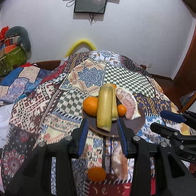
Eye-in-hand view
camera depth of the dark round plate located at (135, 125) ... 0.237 meters
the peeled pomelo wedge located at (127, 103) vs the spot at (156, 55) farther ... the spot at (156, 55)
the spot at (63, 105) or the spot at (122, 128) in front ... the spot at (122, 128)
